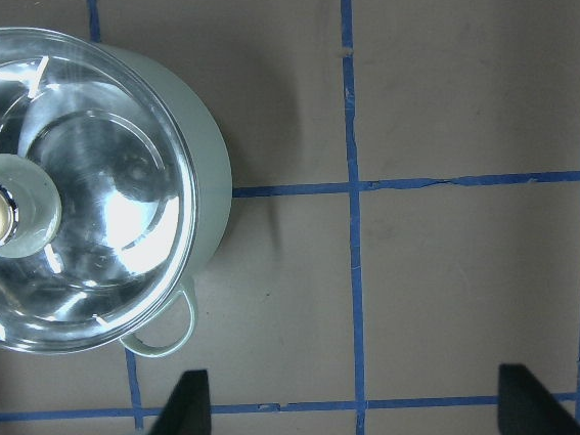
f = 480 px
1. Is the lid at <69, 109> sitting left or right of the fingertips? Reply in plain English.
left
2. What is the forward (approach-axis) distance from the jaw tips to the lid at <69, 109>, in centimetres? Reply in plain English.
Close to 23.5 cm.
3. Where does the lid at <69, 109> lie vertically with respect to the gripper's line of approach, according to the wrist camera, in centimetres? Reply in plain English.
Roughly 11.0 cm up.
